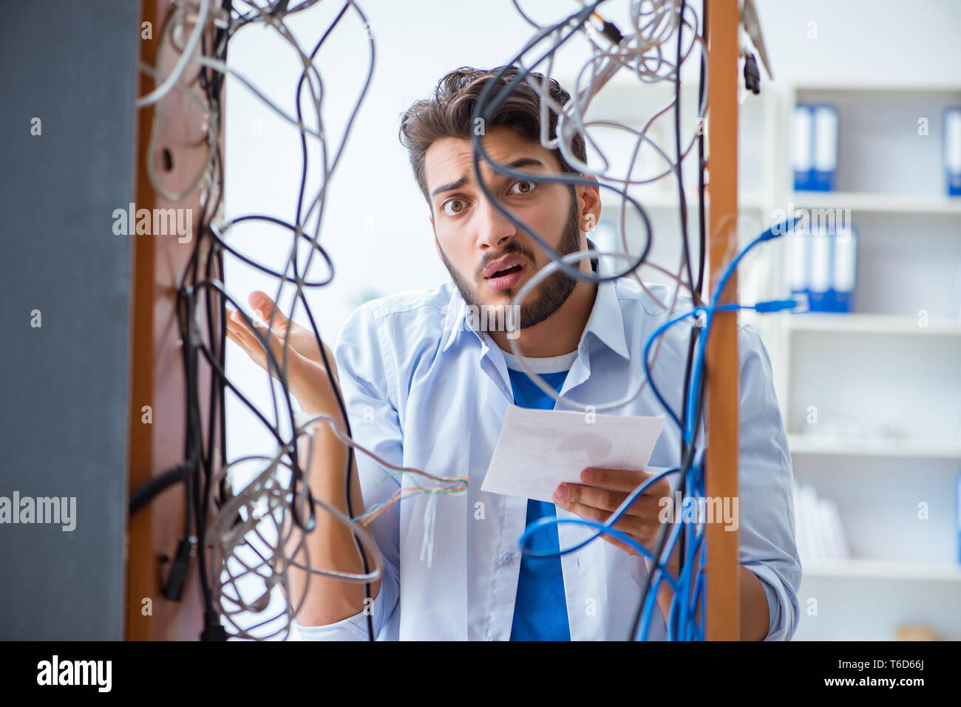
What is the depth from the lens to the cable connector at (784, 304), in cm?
63.1
